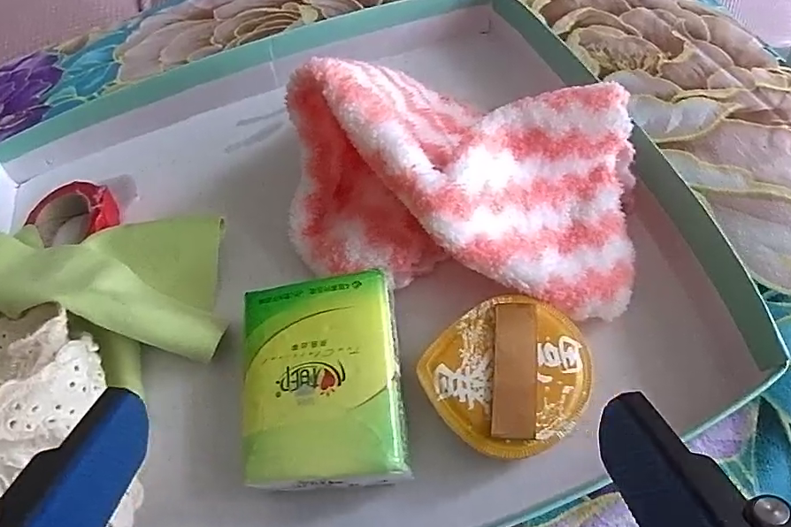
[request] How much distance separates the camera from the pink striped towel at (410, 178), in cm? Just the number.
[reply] 16.1
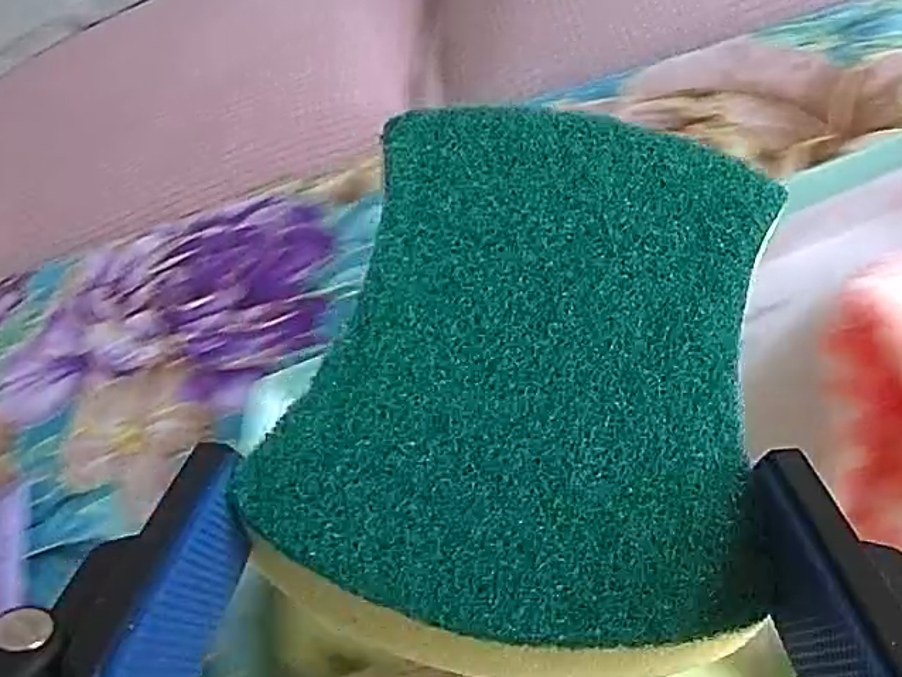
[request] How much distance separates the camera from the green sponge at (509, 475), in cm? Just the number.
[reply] 10.9
